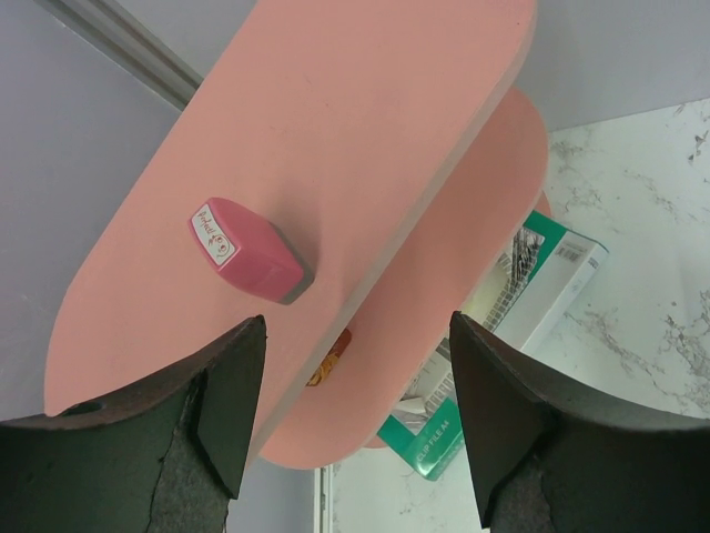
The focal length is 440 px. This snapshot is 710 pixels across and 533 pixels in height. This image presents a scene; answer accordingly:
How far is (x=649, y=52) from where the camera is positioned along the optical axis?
1.395 feet

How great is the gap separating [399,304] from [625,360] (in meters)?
0.272

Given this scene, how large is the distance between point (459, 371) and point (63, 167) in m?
0.350

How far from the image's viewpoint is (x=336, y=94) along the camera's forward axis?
23.6cm

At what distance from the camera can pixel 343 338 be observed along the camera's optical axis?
1.206ft

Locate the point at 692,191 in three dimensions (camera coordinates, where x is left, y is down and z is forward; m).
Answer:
(-0.363, -0.083, 0.471)

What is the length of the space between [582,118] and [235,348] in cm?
55.1

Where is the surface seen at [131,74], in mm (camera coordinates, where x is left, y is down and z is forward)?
(215, -180, 403)

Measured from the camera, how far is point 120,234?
0.282 meters

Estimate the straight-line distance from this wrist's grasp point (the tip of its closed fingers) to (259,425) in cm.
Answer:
9.4

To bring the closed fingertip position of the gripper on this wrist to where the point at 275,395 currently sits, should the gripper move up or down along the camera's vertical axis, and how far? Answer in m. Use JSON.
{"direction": "down", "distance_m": 0.042}

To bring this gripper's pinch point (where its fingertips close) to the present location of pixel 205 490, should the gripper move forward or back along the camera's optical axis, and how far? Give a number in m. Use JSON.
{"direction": "back", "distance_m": 0.059}

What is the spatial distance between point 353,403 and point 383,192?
214 millimetres

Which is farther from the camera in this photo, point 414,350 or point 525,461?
point 414,350

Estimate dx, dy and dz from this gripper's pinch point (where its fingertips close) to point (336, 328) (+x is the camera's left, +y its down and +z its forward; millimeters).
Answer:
(10, 11, 61)

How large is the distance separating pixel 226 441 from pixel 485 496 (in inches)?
2.56

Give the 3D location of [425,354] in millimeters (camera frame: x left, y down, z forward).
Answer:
(-51, 70, 349)

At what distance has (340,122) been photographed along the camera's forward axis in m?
0.231

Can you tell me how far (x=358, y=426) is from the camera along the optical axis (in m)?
0.356

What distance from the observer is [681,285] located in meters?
0.454

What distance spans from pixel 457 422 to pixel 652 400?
7.81 inches

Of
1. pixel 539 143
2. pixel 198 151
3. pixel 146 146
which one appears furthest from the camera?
pixel 146 146

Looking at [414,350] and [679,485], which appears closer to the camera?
[679,485]

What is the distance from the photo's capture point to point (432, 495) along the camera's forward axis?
0.501 meters

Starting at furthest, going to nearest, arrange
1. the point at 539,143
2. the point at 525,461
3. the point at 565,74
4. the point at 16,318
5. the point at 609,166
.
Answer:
the point at 609,166 → the point at 565,74 → the point at 539,143 → the point at 16,318 → the point at 525,461

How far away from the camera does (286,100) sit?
25.1 cm

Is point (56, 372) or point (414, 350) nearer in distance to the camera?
point (56, 372)
